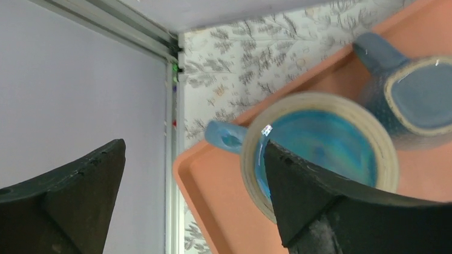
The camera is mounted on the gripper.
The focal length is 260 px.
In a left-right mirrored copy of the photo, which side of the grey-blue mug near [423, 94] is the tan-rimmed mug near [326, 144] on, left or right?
right
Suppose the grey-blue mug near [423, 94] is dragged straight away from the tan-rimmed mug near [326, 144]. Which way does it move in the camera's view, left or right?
right
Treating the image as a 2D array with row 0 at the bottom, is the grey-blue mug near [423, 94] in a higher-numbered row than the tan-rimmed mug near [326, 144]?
yes
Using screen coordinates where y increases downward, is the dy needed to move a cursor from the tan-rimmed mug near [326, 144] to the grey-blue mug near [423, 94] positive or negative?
negative
